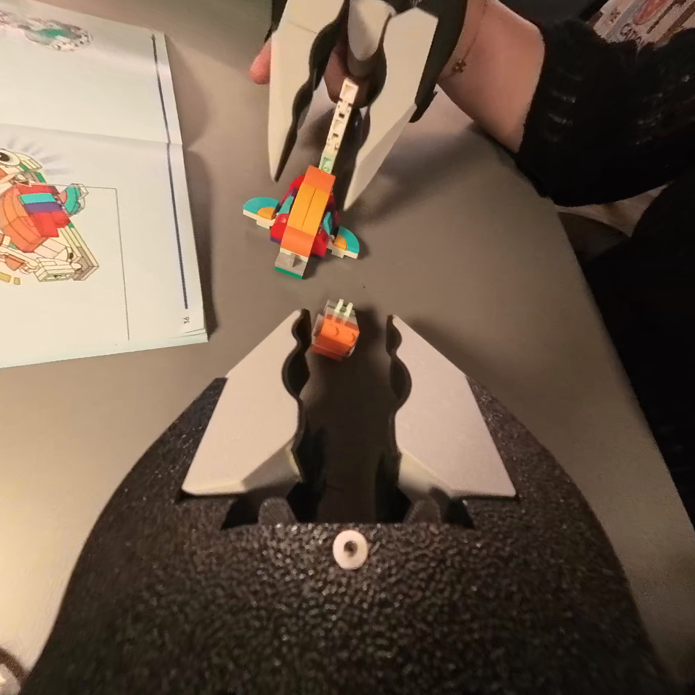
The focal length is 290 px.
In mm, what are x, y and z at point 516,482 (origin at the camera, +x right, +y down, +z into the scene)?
(37, 30, 64)

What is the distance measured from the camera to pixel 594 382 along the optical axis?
21.7 centimetres

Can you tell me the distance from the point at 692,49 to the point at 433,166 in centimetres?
19.7

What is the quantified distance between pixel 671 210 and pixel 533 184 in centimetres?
11.3

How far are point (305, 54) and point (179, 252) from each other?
11.8cm

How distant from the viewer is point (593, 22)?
127.55 inches

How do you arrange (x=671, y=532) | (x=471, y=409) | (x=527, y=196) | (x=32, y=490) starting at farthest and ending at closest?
(x=527, y=196) > (x=671, y=532) > (x=32, y=490) > (x=471, y=409)

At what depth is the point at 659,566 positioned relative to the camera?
173mm

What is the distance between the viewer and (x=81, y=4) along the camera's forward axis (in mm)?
197

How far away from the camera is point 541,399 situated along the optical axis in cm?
19.4

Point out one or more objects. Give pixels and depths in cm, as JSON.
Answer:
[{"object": "small orange block", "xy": [335, 335], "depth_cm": 13.7}]

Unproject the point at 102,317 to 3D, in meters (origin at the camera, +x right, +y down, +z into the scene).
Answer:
(-0.107, -0.013, 0.128)

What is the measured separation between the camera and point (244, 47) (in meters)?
0.23

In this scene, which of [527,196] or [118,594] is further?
[527,196]

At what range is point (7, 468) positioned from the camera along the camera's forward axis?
10.3 cm

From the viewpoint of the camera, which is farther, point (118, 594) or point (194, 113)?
point (194, 113)

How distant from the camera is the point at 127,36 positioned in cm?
19.2

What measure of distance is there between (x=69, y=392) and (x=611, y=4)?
5.45 metres
